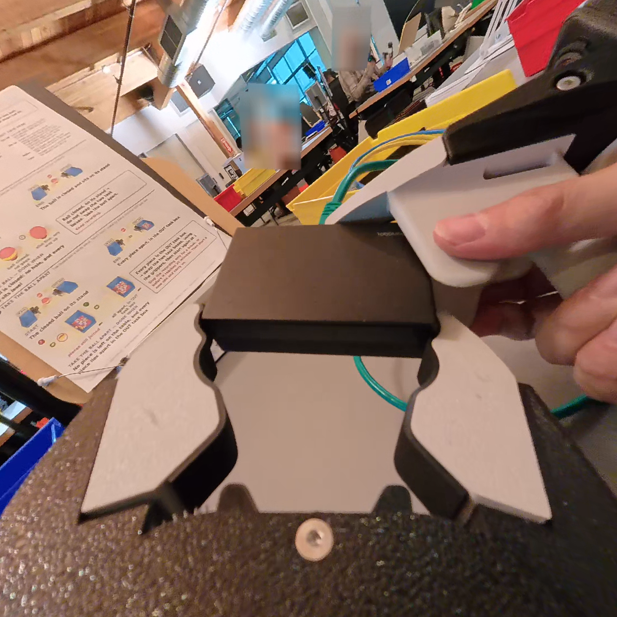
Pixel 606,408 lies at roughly 5.9 in from the camera.
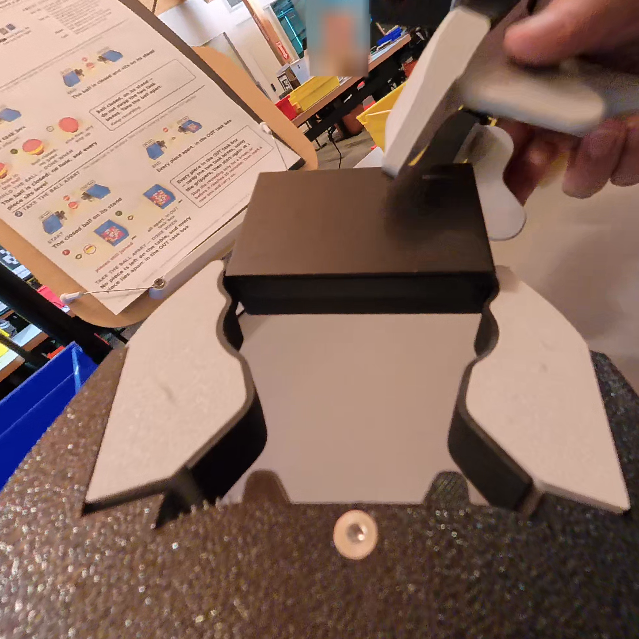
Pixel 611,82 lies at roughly 5.0 in from the camera.
